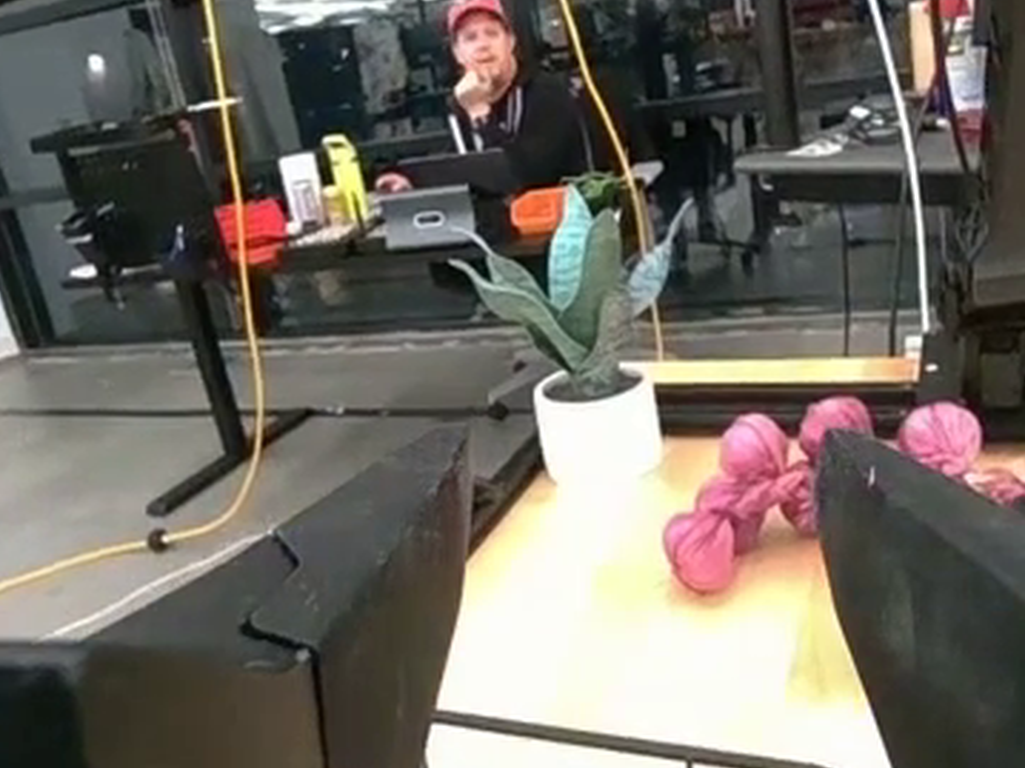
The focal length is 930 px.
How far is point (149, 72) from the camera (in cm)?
457.7
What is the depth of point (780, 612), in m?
0.599
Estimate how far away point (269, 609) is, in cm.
6.4
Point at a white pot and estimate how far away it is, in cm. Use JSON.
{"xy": [598, 435], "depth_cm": 81.0}
